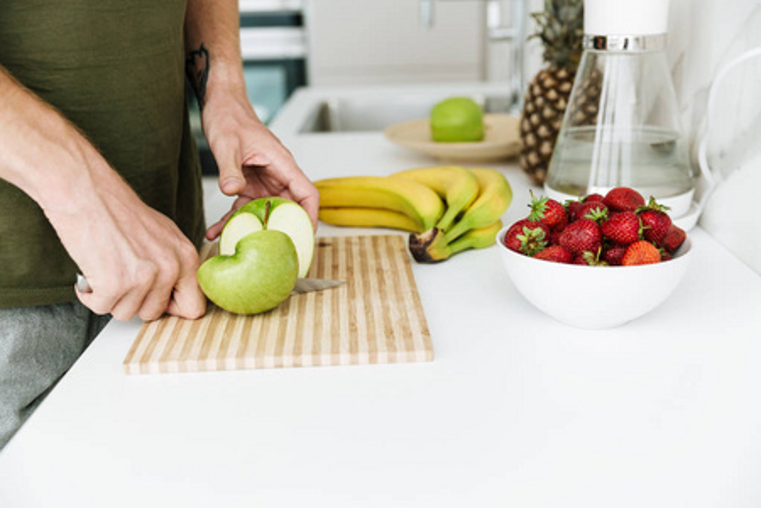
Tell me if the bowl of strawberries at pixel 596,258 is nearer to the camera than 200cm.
yes
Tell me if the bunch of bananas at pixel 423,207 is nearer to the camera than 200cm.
yes
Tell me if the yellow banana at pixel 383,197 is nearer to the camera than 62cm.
no
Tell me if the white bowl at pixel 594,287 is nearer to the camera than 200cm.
yes
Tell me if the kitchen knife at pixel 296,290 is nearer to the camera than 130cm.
yes
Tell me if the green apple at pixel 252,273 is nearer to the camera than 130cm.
yes
